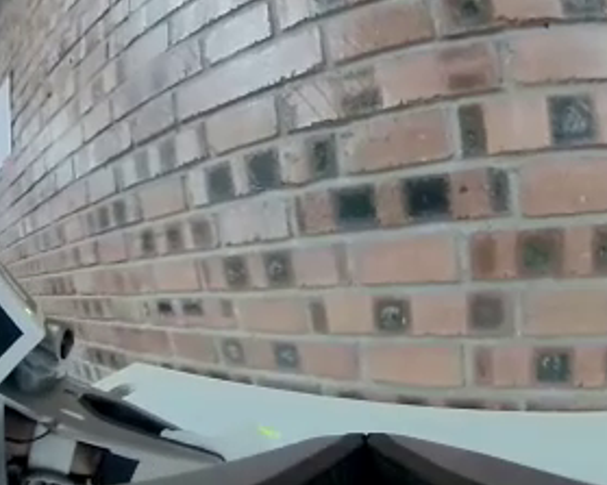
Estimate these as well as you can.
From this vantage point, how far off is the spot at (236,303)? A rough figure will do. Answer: 454mm, roughly.
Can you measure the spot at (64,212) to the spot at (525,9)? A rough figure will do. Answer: Around 904mm.
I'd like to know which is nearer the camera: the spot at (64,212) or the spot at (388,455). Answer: The spot at (388,455) is closer to the camera.
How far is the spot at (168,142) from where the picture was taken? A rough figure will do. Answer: The depth is 481mm.
